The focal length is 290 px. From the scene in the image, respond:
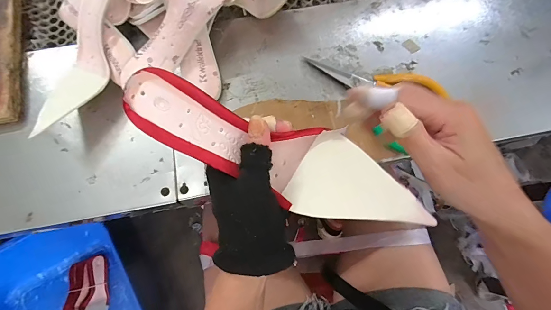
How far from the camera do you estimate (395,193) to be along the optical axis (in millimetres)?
200

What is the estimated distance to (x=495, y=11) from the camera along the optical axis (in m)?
0.40

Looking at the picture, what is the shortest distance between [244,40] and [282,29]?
55mm

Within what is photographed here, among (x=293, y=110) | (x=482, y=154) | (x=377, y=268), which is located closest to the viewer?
(x=482, y=154)

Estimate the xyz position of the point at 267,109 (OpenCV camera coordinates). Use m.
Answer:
(-0.010, -0.057, 0.364)

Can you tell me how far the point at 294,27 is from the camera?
39.6 cm

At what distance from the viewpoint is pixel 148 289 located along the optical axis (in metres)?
0.88

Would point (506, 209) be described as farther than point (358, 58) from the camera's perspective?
No

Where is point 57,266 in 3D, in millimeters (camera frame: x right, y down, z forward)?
(-729, 373, 963)

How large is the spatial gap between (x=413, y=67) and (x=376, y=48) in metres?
0.05

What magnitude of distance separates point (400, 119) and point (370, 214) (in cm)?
7.1

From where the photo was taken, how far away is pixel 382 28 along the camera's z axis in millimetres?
392

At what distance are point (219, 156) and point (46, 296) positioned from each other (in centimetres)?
113.0

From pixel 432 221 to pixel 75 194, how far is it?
0.38 m

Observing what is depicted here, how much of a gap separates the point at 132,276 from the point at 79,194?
0.62m

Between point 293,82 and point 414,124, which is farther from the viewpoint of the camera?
point 293,82

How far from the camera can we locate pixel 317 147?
22.5 cm

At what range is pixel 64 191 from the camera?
34.8cm

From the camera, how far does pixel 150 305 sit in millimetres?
858

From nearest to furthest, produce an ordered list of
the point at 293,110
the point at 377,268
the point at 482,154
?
the point at 482,154
the point at 293,110
the point at 377,268

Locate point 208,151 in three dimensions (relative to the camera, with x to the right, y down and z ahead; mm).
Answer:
(-51, -2, 221)

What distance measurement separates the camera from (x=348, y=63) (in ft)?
1.25

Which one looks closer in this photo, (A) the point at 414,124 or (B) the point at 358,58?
(A) the point at 414,124
